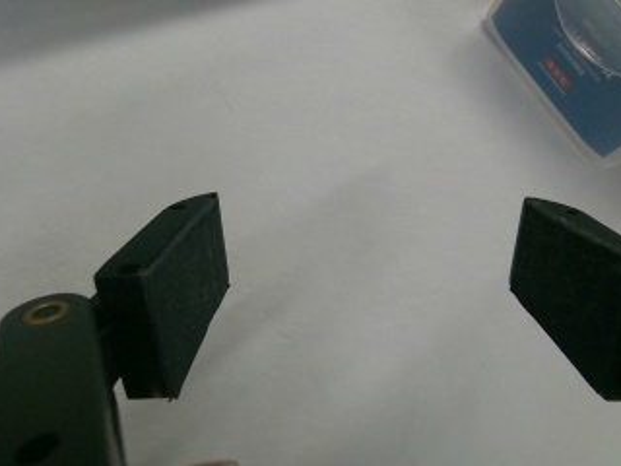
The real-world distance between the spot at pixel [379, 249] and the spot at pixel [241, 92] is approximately 89 millimeters.
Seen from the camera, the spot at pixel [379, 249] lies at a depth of 168 millimeters.
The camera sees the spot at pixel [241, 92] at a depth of 182 millimeters.
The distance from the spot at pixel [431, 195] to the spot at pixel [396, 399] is 88 millimeters.
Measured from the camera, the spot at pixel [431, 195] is 184 millimeters away.
